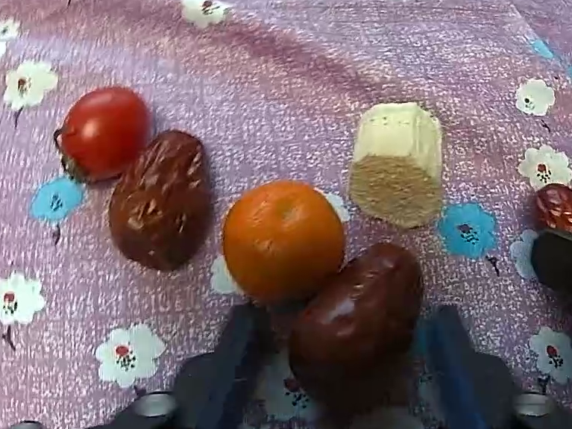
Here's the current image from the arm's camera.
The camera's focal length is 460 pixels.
- To push the pale cut block seen at (397, 145) off the nearer of the photo's left and right edges, which side of it do I poke, right or left?
- left
- If my eyes are on the tomato seen at (103, 135) and I'm where the camera is, should I glance right or left to spot the pale cut block seen at (397, 145)?
- right
- Which vertical edge of the picture, left or right, is nearest to the tomato seen at (103, 135)?
- left
